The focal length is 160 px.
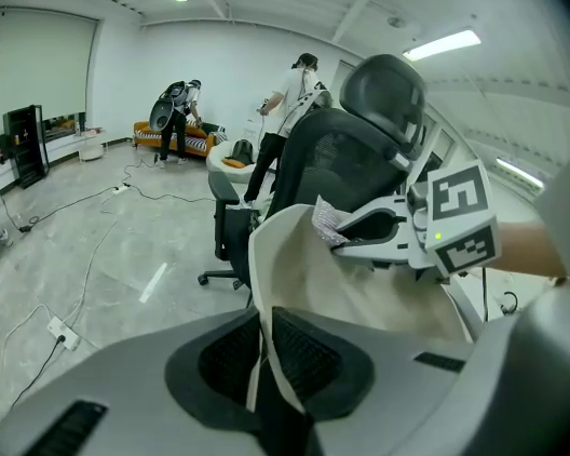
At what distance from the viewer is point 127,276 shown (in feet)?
2.422

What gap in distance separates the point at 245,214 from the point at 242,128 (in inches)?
106.65

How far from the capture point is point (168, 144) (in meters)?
2.052

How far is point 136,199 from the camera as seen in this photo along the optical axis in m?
1.265

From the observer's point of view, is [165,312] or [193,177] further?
[193,177]

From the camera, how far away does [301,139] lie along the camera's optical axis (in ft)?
0.848

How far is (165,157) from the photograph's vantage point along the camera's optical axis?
2.112m

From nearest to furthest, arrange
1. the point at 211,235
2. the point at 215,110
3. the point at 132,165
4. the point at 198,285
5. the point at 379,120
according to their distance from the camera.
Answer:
the point at 379,120 < the point at 198,285 < the point at 211,235 < the point at 132,165 < the point at 215,110

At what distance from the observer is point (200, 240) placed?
1224mm

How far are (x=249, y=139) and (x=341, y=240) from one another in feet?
10.843

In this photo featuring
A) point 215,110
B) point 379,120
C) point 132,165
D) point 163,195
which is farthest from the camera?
point 215,110

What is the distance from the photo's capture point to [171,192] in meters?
1.565

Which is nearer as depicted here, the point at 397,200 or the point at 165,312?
the point at 397,200

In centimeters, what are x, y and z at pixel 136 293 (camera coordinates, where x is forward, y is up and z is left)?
(69.9, -39.9, 87.8)

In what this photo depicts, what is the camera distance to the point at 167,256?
0.984 m

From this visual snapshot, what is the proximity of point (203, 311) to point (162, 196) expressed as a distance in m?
1.371

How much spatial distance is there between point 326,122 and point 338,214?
15.2 centimetres

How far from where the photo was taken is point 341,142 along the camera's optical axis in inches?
11.00

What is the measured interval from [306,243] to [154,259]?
3.904ft

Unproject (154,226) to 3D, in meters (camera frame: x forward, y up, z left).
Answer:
(1.128, 0.015, 1.102)

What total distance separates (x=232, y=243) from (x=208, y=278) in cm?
48.6

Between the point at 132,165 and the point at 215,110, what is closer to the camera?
the point at 132,165

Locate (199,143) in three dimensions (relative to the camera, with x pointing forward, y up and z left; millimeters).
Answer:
(2329, 1454, 1420)
